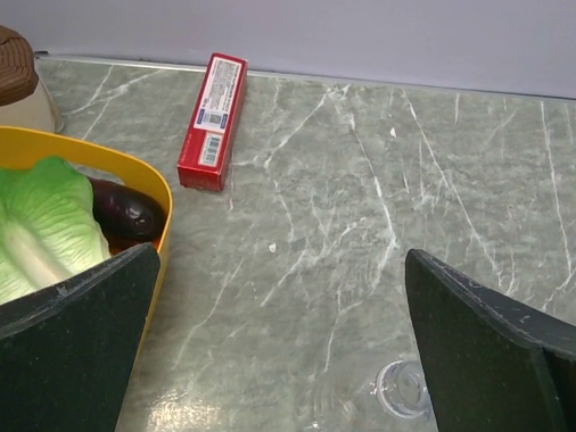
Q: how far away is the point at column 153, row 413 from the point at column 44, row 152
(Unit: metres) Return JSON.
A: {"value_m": 0.254}
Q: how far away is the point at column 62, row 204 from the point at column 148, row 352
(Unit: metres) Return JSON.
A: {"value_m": 0.178}
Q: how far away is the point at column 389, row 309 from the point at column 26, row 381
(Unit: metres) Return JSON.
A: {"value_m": 0.441}
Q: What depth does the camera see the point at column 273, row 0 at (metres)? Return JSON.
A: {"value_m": 0.553}
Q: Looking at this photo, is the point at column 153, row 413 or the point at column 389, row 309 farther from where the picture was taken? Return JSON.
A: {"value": "point at column 389, row 309"}
